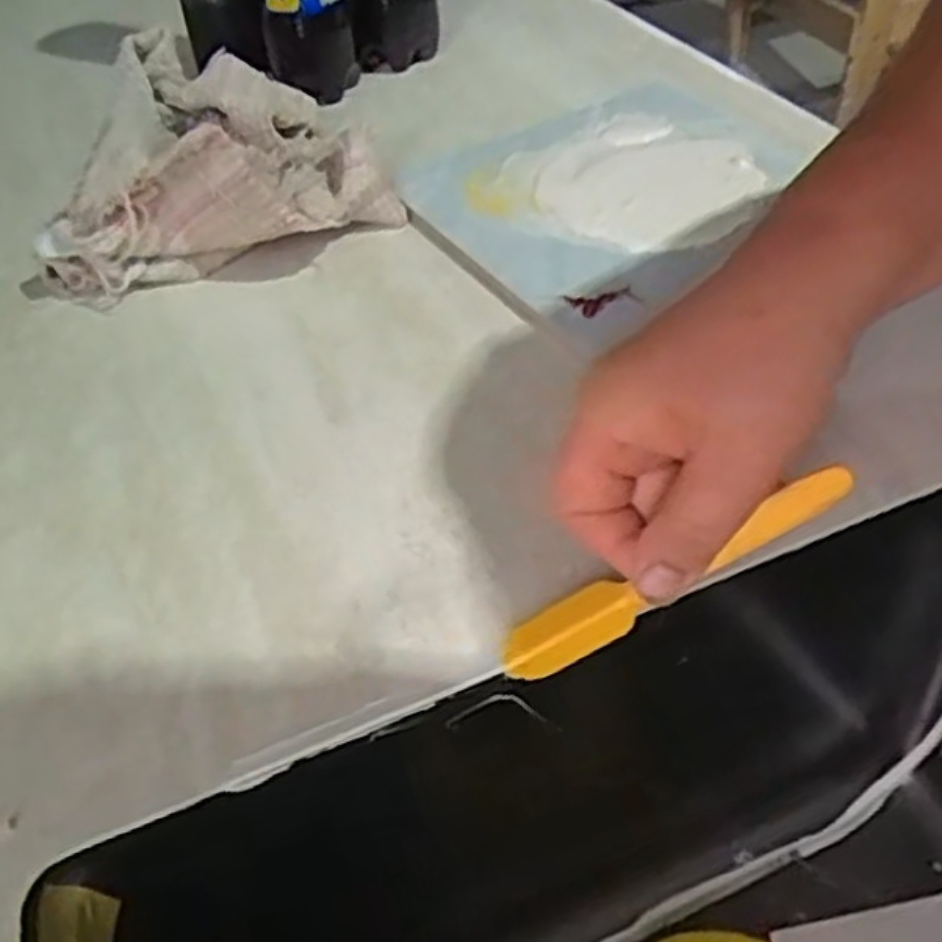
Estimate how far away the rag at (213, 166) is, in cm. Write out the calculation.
Edge pixels: (22, 287), (392, 185)
Actual size: about 21.2 cm
Apparent size = sqrt((392 - 22)^2 + (287 - 185)^2) = 384 px
Focal length: about 970 px
Depth = focal length * actual size / apparent size = 970 * 21.2 / 384 = 53.6 cm
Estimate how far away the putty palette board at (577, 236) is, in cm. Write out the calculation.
Edge pixels: (428, 161), (639, 328)
Actual size: about 14.7 cm
Apparent size = sqrt((639 - 428)^2 + (328 - 161)^2) = 269 px
Depth = focal length * actual size / apparent size = 970 * 14.7 / 269 = 53.0 cm
